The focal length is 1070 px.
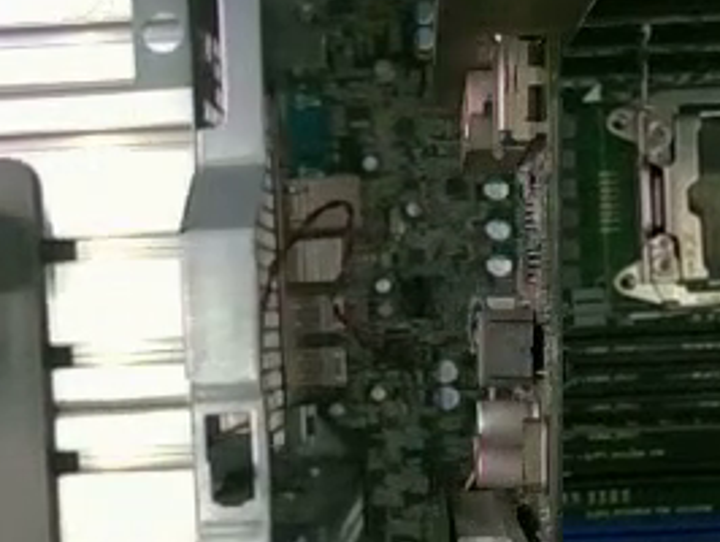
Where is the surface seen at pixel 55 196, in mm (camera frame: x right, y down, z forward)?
(-113, -27, 414)

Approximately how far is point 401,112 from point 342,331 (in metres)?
0.081

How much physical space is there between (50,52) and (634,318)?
238 millimetres

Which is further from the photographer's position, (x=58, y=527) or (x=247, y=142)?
(x=58, y=527)

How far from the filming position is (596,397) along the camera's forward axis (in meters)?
0.367

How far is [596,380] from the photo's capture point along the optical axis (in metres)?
0.367

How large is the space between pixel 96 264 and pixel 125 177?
3.4 cm

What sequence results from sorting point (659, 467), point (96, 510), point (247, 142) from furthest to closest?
1. point (96, 510)
2. point (659, 467)
3. point (247, 142)

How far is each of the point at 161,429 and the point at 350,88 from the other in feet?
0.474

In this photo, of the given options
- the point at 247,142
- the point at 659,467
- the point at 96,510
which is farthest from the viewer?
the point at 96,510

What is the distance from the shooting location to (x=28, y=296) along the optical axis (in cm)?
40.9

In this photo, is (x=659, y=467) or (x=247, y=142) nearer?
(x=247, y=142)

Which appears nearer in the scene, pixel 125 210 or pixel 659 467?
pixel 659 467

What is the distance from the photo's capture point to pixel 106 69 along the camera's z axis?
41.4cm

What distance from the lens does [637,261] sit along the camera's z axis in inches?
14.52

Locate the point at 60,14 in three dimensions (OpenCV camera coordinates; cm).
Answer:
(-11.1, -9.5, 41.6)

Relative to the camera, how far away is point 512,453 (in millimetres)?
147

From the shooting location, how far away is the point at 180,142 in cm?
40.9

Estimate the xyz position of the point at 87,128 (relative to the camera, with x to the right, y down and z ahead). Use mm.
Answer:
(-101, -52, 414)

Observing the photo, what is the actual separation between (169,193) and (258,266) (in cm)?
18.4

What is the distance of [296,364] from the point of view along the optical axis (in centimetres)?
36.2

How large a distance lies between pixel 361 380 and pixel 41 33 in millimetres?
179

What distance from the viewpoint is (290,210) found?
353 mm
